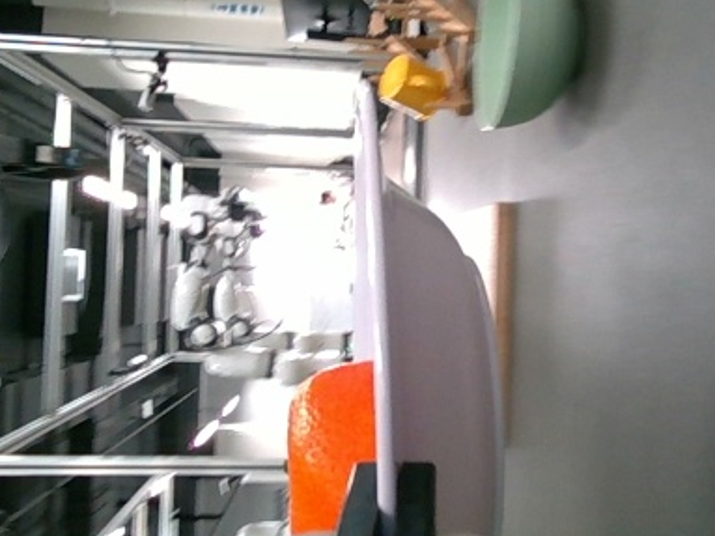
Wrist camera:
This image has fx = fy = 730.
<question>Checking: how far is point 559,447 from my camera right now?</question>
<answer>0.519m</answer>
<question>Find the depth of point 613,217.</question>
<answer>0.429m</answer>
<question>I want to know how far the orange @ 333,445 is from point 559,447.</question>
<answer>0.361m</answer>
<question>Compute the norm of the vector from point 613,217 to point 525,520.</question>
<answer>0.301m</answer>
